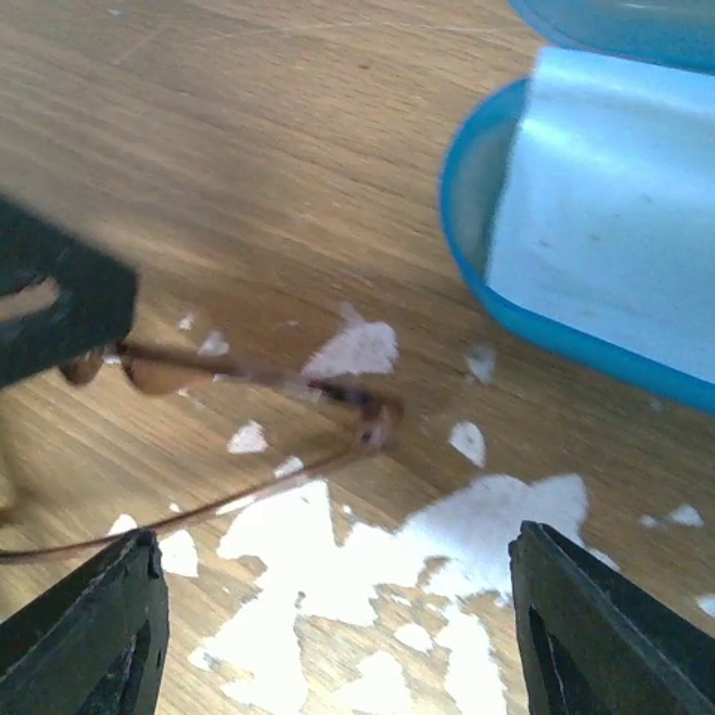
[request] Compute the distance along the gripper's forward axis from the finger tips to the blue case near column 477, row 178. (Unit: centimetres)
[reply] Roughly 5.9 cm ahead of the tips.
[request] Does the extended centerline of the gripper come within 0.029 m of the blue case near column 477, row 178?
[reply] No
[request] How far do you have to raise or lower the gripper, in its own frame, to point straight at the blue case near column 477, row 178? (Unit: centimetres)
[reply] Go 5.2 cm up.
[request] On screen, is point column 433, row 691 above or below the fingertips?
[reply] In the image, point column 433, row 691 is below the fingertips.
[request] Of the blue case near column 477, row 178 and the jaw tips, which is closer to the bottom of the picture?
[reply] The jaw tips are nearer the bottom of the picture than the blue case near column 477, row 178.
